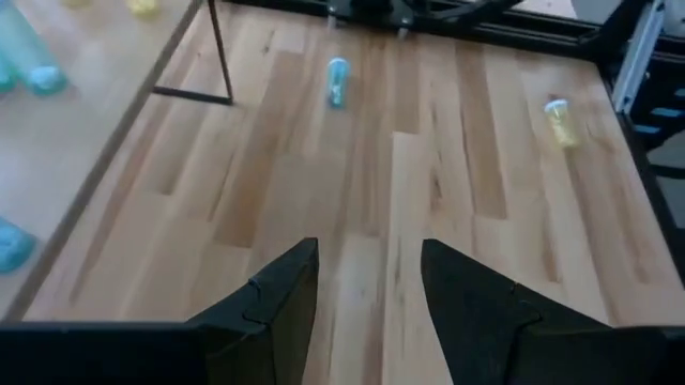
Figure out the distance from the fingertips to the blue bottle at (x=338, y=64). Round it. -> approximately 38 cm
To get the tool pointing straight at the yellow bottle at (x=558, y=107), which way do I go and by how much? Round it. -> right by 27 cm, up by 1 cm
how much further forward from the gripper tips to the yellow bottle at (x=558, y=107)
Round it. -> approximately 36 cm
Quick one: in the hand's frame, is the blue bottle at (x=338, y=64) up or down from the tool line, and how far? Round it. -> up by 6 cm
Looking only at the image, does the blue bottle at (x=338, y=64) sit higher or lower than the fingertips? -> higher
